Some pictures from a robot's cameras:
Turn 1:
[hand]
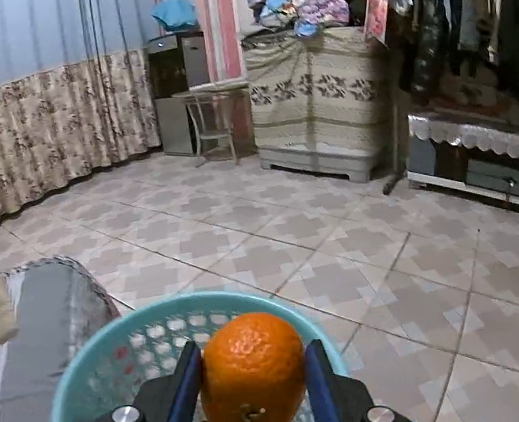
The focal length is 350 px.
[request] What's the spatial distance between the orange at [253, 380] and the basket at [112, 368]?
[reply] ~0.27 m
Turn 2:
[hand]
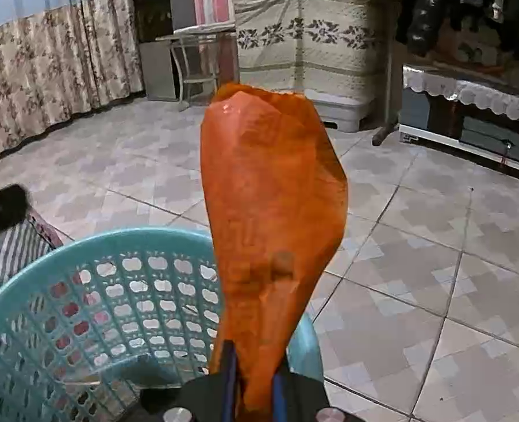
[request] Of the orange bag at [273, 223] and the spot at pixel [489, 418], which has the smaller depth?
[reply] the orange bag at [273, 223]
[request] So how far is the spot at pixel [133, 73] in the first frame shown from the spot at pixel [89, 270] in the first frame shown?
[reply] ~1.98 m
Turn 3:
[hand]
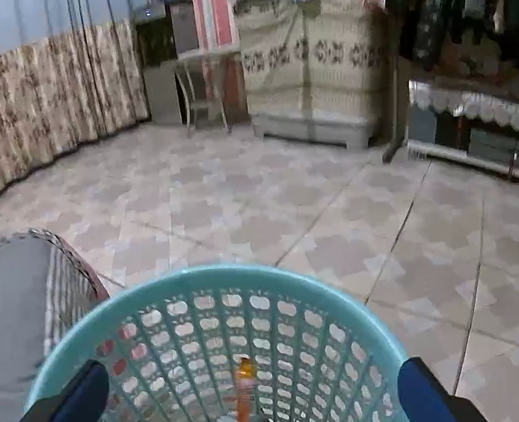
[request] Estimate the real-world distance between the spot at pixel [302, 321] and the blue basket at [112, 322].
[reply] ~0.15 m
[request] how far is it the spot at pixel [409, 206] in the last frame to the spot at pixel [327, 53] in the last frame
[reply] ~0.90 m
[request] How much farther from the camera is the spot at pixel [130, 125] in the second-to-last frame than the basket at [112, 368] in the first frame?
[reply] 1.89 m
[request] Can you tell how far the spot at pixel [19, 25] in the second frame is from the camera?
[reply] ~1.81 m
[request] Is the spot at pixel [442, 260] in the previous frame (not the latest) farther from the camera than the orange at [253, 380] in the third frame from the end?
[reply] yes
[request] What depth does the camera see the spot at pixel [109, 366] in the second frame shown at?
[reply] ~0.31 m
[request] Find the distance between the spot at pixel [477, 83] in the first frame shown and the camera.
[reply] ~1.67 m
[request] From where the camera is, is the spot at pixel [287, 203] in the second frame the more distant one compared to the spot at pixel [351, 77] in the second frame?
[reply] no
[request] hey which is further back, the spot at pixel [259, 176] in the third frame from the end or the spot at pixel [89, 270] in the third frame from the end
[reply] the spot at pixel [259, 176] in the third frame from the end
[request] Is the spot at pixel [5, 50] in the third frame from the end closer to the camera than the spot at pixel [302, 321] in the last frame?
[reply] no
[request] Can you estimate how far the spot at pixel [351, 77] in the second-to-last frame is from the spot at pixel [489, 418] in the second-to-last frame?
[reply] ~1.59 m
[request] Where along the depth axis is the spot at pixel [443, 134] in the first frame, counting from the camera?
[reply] ~1.62 m
